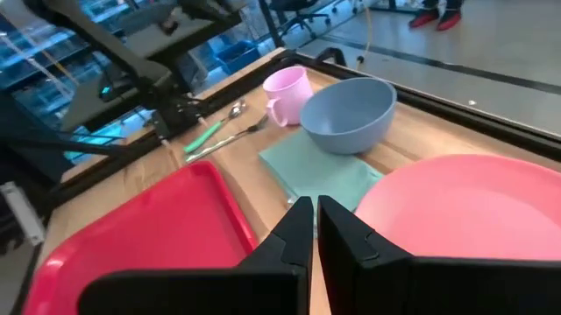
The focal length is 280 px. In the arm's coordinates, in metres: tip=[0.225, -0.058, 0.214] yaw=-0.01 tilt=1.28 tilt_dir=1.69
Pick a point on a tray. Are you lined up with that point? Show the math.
Tray: pixel (180, 227)
Going straight down, the gripper lands: below the image
Offset right in the image: about -0.285 m
Offset up in the image: about 0.216 m
Image right, in the arm's axes = (cos(yaw), sin(yaw)) = (cos(-0.01), sin(-0.01)) = (1.000, -0.010)
Image up, in the arm's axes = (-sin(yaw), cos(yaw)) = (0.010, 1.000)
Move = offset right * image right + offset up * image up = -0.285 * (1.000, -0.010) + 0.216 * (0.010, 1.000) = (-0.283, 0.219) m
Target = tip + move = (0.225, -0.058) + (-0.283, 0.219) = (-0.058, 0.161) m
Distance to move = sqrt((-0.283)^2 + 0.219^2) = 0.358 m
Lined up (within 0.02 m)? 0.358 >= 0.02, so no
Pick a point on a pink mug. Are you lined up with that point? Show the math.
Pink mug: pixel (293, 87)
Going straight down, the gripper lands: below the image
Offset right in the image: about -0.051 m
Offset up in the image: about 0.400 m
Image right, in the arm's axes = (cos(yaw), sin(yaw)) = (cos(-0.01), sin(-0.01)) = (1.000, -0.010)
Image up, in the arm's axes = (-sin(yaw), cos(yaw)) = (0.010, 1.000)
Move = offset right * image right + offset up * image up = -0.051 * (1.000, -0.010) + 0.400 * (0.010, 1.000) = (-0.047, 0.401) m
Target = tip + move = (0.225, -0.058) + (-0.047, 0.401) = (0.178, 0.343) m
Distance to move = sqrt((-0.047)^2 + 0.401^2) = 0.404 m
Lined up (within 0.02 m)? 0.404 >= 0.02, so no
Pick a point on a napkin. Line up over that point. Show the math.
Napkin: pixel (314, 173)
Going straight down, the gripper lands: below the image
Offset right in the image: about -0.051 m
Offset up in the image: about 0.254 m
Image right, in the arm's axes = (cos(yaw), sin(yaw)) = (cos(-0.01), sin(-0.01)) = (1.000, -0.010)
Image up, in the arm's axes = (-sin(yaw), cos(yaw)) = (0.010, 1.000)
Move = offset right * image right + offset up * image up = -0.051 * (1.000, -0.010) + 0.254 * (0.010, 1.000) = (-0.048, 0.255) m
Target = tip + move = (0.225, -0.058) + (-0.048, 0.255) = (0.177, 0.197) m
Distance to move = sqrt((-0.048)^2 + 0.255^2) = 0.259 m
Lined up before moving (within 0.02 m)? 0.259 >= 0.02, so no
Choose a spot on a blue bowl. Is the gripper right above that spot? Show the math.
Blue bowl: pixel (347, 113)
Going straight down, the gripper lands: below the image
Offset right in the image: about 0.024 m
Offset up in the image: about 0.364 m
Image right, in the arm's axes = (cos(yaw), sin(yaw)) = (cos(-0.01), sin(-0.01)) = (1.000, -0.010)
Image up, in the arm's axes = (-sin(yaw), cos(yaw)) = (0.010, 1.000)
Move = offset right * image right + offset up * image up = 0.024 * (1.000, -0.010) + 0.364 * (0.010, 1.000) = (0.028, 0.364) m
Target = tip + move = (0.225, -0.058) + (0.028, 0.364) = (0.253, 0.306) m
Distance to move = sqrt(0.028^2 + 0.364^2) = 0.365 m
Lined up (within 0.02 m)? 0.365 >= 0.02, so no
